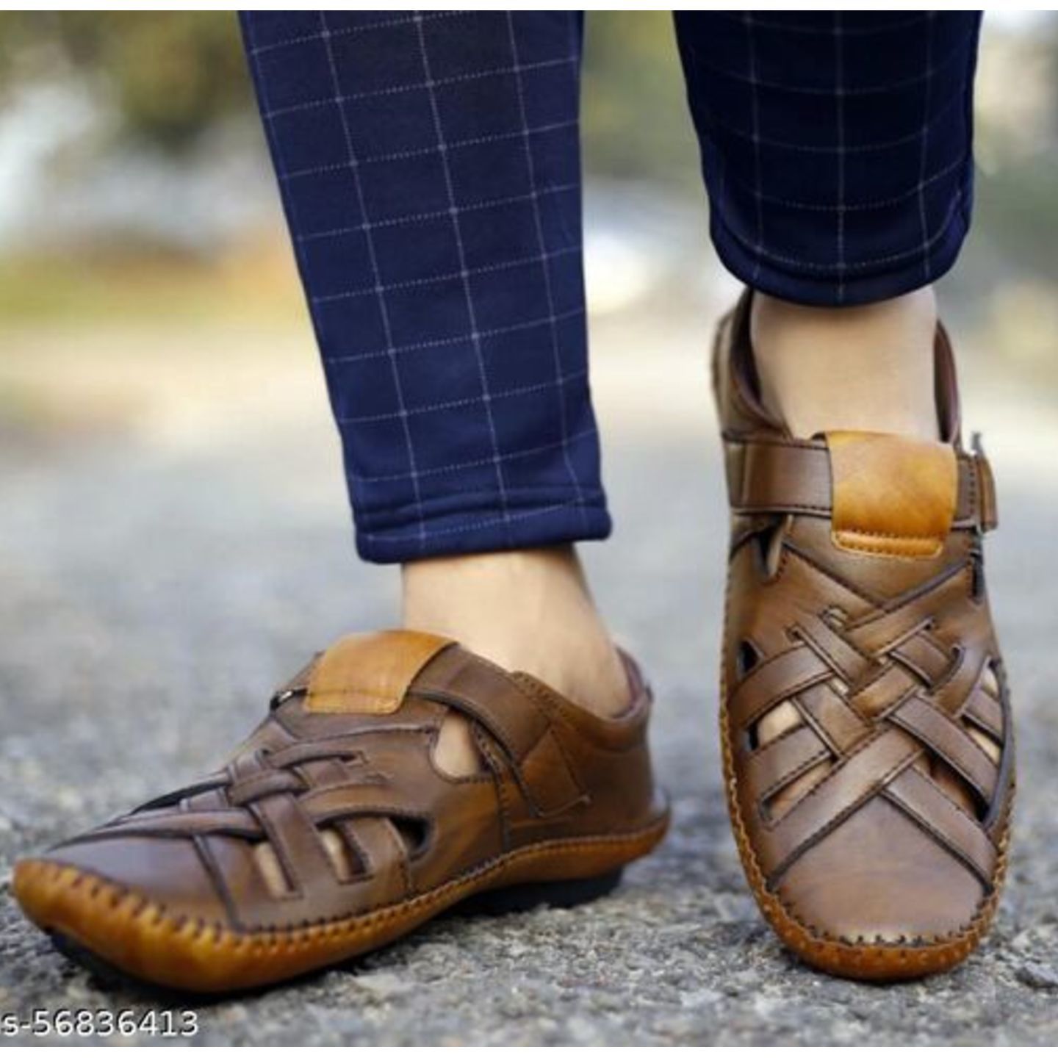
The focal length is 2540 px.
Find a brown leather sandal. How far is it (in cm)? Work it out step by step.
Position in the image: (862, 682)
Edge pixels: (746, 300), (894, 978)
Span in pixels = √((894 − 746)² + (978 − 300)²) = 694 px
Real span ≈ 27.8 cm
Distance = focal length × real span ÷ span in pixels = 2540 × 27.8 ÷ 694 = 101.7 cm
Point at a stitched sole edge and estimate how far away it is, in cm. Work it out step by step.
Position in the image: (278, 949)
Edge pixels: (34, 923), (663, 833)
Span in pixels = √((663 − 34)² + (923 − 833)²) = 635 px
Real span ≈ 23.0 cm
Distance = focal length × real span ÷ span in pixels = 2540 × 23.0 ÷ 635 = 92.0 cm
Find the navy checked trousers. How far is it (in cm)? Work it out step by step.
Position in the image: (505, 223)
Edge pixels: (314, 319), (970, 81)
Span in pixels = √((970 − 314)² + (319 − 81)²) = 698 px
Real span ≈ 28.4 cm
Distance = focal length × real span ÷ span in pixels = 2540 × 28.4 ÷ 698 = 103.3 cm
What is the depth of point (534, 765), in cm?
104.7
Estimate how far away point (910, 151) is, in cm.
98.2
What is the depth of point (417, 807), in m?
0.994
